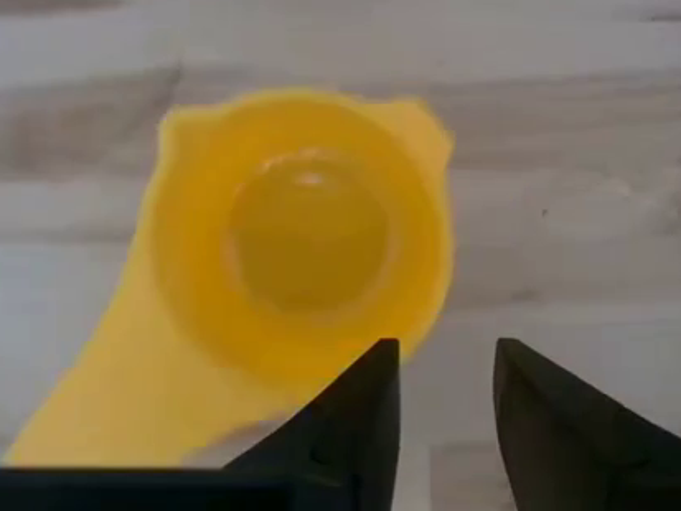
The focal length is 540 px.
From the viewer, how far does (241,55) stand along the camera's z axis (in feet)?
0.546

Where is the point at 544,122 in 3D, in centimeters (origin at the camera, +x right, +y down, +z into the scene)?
(6.4, -4.1, 16.2)

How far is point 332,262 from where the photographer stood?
162 mm

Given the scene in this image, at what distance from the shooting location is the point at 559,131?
16.2 cm

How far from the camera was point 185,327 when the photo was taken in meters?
0.163

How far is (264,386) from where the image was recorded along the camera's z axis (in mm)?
162

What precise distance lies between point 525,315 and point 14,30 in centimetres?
17.7

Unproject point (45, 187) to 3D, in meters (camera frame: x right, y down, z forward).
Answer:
(-0.089, -0.021, 0.172)

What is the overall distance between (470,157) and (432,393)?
7.6 centimetres

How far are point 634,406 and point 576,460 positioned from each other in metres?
0.125

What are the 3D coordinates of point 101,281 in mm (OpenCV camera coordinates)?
(-73, 8, 173)

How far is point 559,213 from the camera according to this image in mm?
163

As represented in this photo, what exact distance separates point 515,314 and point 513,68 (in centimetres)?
7.6

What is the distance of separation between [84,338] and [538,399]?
147mm

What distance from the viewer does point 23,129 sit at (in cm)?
17.2

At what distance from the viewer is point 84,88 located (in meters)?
0.170

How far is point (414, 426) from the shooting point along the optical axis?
170mm

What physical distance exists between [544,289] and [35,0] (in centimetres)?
17.7
